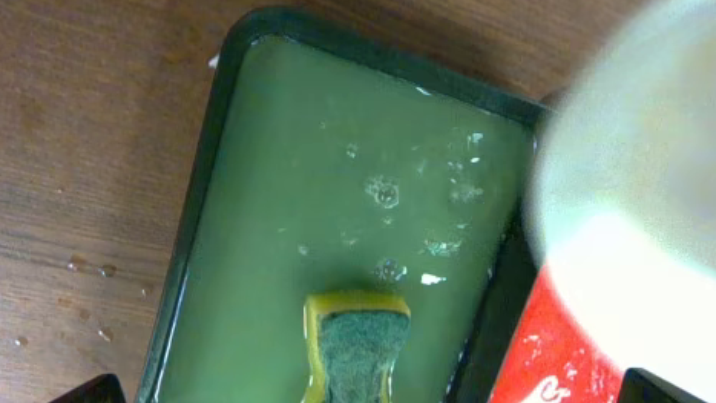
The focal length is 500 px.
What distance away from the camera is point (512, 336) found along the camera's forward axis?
10.94 inches

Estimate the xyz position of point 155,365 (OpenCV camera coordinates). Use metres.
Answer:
(-0.109, 0.088, 0.267)

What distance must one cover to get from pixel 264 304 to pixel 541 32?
223 mm

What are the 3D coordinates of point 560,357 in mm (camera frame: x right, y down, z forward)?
(138, 107, 329)

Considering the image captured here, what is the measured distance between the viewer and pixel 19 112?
0.244 meters

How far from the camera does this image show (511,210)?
11.71 inches

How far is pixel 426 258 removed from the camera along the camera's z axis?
292mm

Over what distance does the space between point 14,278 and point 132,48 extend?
13.1 cm

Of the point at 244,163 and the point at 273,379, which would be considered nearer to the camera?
the point at 244,163

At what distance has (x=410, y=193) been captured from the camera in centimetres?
28.3

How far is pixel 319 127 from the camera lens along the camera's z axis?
26.7 centimetres

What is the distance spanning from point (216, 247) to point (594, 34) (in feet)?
0.827

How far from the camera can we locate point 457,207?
0.291 m

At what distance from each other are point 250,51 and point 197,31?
0.094ft

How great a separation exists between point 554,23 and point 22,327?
13.27 inches

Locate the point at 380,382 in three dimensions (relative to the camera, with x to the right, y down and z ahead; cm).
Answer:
(1.3, 10.2, 27.6)

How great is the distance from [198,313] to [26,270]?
87 mm

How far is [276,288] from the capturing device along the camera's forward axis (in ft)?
0.910

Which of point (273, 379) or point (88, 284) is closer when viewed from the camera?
point (88, 284)

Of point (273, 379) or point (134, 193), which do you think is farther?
point (273, 379)

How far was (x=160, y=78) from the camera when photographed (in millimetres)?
254
